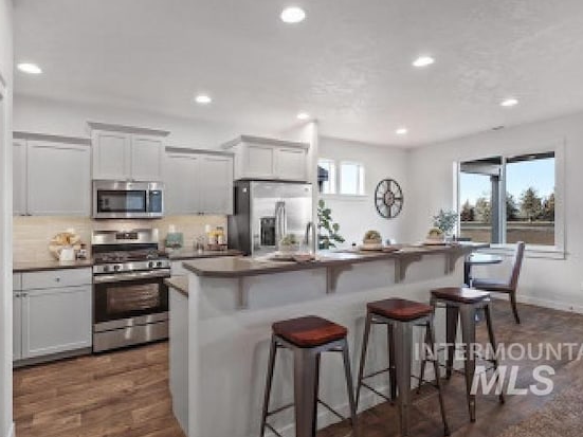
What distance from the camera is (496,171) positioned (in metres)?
6.00

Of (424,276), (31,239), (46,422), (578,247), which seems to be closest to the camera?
(46,422)

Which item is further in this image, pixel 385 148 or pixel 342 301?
pixel 385 148

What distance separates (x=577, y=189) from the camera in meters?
4.96

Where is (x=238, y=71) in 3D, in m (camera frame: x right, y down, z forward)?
(-0.52, -1.43, 3.32)

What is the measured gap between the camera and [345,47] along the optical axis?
2.86 m

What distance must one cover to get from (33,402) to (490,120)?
6305 mm

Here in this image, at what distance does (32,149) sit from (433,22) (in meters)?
3.98

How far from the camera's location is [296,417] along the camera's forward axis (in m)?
1.79

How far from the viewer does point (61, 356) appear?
11.2ft

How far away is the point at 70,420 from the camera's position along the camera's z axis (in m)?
2.39

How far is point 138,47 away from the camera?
281 cm

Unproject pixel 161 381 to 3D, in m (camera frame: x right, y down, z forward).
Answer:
(-1.15, 1.43, 2.97)

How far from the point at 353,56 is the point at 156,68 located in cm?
185

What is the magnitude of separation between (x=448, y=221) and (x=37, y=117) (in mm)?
6165

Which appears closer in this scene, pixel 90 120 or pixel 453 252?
pixel 453 252

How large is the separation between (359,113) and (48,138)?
12.4 feet

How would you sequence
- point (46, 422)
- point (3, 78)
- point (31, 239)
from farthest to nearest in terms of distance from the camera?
point (31, 239), point (46, 422), point (3, 78)

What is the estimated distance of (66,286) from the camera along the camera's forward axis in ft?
11.2

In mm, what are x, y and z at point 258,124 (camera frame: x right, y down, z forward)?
(-511, -1451, 5264)

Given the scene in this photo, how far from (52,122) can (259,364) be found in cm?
387

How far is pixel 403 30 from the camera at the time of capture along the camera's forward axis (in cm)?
261
